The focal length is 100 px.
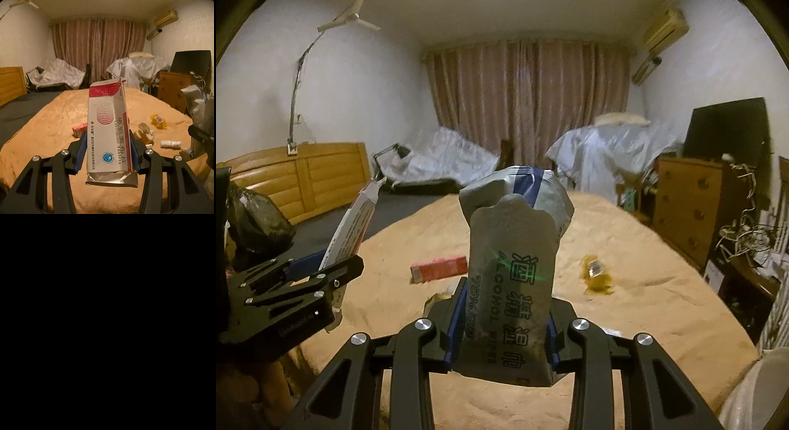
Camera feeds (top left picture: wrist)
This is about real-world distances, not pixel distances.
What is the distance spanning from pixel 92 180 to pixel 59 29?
312.1cm

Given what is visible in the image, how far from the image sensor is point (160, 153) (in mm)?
299

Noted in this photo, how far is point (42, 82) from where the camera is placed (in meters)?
1.580

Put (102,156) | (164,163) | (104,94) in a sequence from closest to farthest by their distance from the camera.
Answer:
(164,163) → (102,156) → (104,94)

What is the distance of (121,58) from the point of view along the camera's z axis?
244.2 cm

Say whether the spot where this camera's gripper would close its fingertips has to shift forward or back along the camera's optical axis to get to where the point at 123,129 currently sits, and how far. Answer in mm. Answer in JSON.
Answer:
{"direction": "back", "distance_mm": 31}

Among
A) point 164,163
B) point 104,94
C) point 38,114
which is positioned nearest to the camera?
point 164,163

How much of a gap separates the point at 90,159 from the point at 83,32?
2887 millimetres

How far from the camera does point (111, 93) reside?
0.418 ft

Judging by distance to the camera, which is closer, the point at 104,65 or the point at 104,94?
the point at 104,94

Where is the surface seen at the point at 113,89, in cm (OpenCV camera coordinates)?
(0.8, -2.2, 12.7)

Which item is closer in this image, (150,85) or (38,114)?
(38,114)

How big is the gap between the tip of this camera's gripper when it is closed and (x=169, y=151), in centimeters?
31.8

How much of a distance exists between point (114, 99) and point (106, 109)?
1.5 centimetres

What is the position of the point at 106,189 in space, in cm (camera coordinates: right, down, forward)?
(-0.1, 20.3, 18.5)

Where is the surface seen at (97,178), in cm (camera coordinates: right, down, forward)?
(-0.9, 6.8, 7.9)

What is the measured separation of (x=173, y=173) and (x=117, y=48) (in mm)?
2804

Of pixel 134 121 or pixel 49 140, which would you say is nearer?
pixel 49 140

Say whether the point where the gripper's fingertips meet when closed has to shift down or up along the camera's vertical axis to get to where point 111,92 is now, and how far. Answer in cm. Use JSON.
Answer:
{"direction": "up", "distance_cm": 5.5}

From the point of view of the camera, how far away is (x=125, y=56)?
2.435 metres

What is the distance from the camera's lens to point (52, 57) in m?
2.202

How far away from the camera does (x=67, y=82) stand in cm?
184.5

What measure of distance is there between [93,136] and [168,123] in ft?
1.716

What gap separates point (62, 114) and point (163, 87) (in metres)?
1.667

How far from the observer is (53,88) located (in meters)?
1.544

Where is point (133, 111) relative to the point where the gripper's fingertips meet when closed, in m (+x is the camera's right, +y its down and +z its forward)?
(0.184, -0.009, 0.544)

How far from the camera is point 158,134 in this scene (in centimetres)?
40.3
